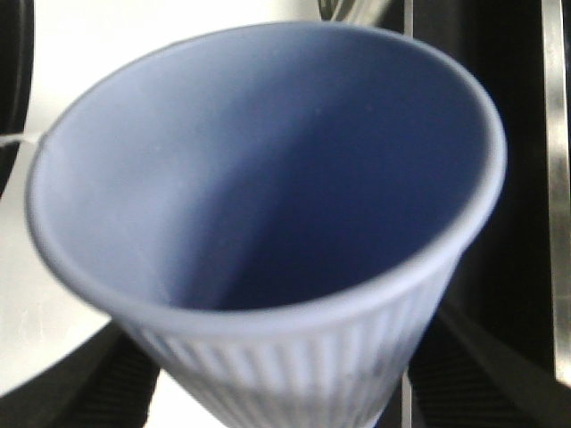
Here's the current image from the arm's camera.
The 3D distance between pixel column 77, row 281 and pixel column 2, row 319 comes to 13 inches.
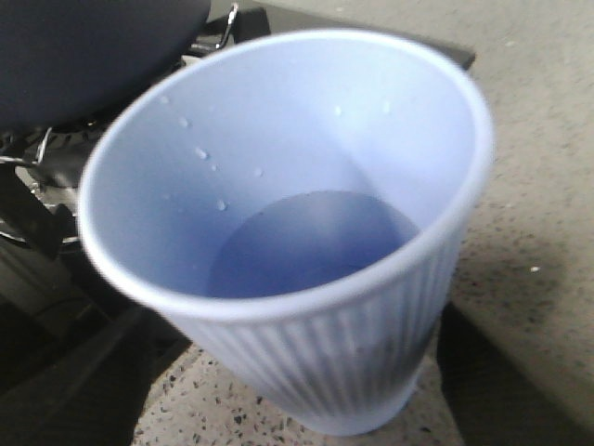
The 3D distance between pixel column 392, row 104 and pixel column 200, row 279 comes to 3 inches.
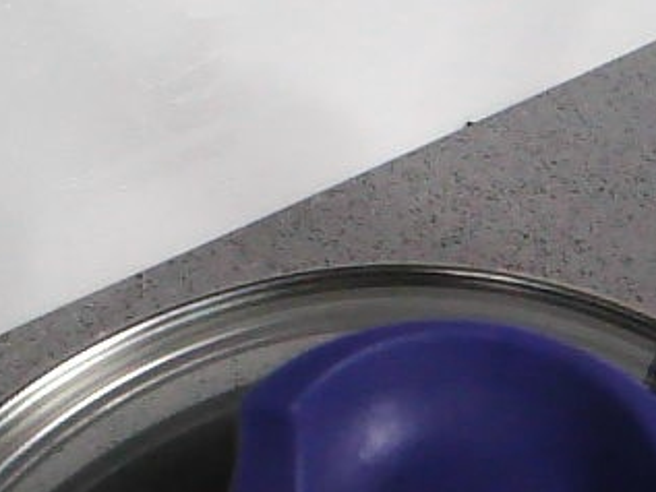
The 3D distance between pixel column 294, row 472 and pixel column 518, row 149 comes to 15 inches.
